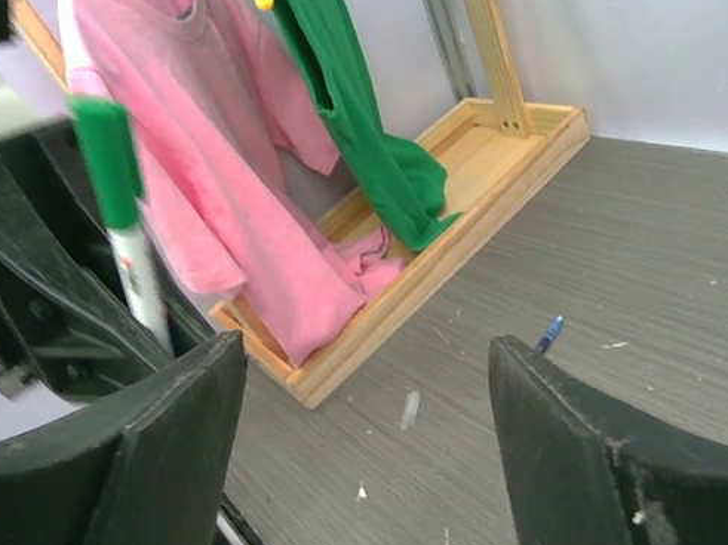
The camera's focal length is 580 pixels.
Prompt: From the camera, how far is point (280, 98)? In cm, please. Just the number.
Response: 76.4

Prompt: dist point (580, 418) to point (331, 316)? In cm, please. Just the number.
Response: 56.9

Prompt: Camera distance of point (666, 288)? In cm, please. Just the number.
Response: 60.5

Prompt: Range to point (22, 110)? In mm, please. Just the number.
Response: 235

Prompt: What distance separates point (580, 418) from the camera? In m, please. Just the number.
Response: 0.088

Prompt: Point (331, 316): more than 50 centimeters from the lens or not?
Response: Yes.

